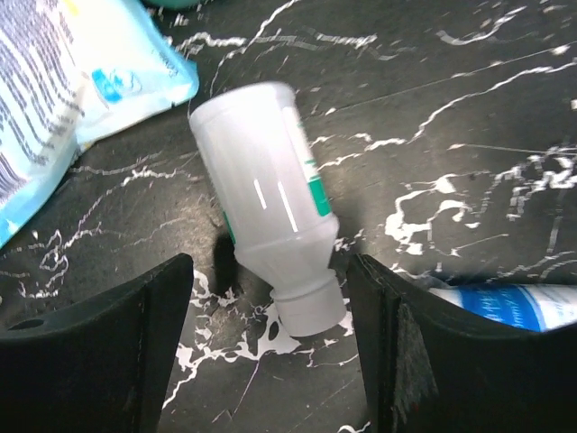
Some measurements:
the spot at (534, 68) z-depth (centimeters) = 16.6
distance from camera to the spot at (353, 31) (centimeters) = 16.6
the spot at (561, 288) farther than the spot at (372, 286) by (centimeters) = 5.5
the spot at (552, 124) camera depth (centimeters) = 16.8
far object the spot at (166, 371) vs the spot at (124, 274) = spot at (124, 274)
